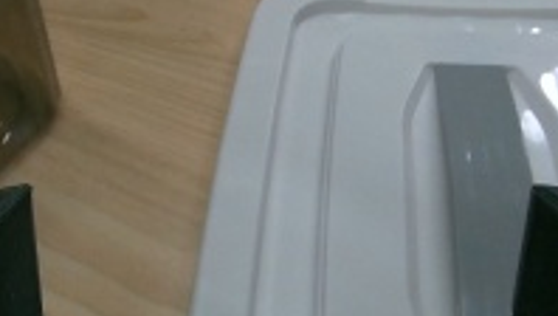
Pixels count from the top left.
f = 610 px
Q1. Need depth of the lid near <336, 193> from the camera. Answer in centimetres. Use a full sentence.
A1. The z-distance from the camera to the lid near <336, 193> is 19.7 cm.

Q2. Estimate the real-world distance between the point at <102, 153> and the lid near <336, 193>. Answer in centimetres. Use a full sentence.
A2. Taking depth into account, the point at <102, 153> and the lid near <336, 193> are 8.6 cm apart.

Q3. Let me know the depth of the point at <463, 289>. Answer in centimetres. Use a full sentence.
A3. The camera is separated from the point at <463, 289> by 17.4 cm.

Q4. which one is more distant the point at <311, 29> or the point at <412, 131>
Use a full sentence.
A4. Measured from the camera, the farther of the point at <311, 29> and the point at <412, 131> is the point at <311, 29>.

